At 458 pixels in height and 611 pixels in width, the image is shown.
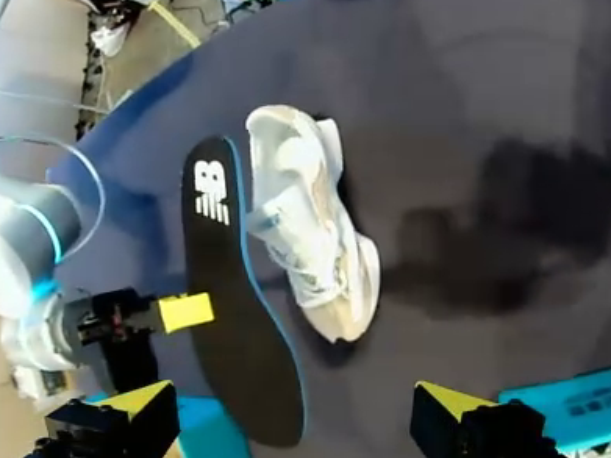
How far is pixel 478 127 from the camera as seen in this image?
0.350 metres

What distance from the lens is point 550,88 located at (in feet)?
1.002

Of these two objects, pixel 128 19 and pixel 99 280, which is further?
pixel 128 19

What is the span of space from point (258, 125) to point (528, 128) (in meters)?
0.323

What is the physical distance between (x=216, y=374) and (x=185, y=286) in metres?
0.324

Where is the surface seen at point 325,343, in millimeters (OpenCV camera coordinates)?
(28, 154, 429)

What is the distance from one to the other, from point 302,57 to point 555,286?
462 mm

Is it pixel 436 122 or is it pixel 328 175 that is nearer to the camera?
pixel 328 175

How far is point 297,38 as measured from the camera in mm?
453

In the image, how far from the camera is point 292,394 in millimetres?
220

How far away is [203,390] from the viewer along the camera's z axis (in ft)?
1.708

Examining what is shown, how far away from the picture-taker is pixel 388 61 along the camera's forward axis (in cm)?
39.6

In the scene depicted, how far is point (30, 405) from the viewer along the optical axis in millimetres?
1422

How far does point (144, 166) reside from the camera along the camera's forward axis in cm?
59.1

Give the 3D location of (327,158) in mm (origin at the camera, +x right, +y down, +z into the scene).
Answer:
(26, -82, 379)

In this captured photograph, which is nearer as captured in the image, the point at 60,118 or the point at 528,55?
the point at 528,55

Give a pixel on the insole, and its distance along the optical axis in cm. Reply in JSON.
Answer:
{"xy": [236, 286], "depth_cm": 23.6}

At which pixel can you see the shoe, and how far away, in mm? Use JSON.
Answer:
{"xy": [308, 214], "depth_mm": 306}

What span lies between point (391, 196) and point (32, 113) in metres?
2.426
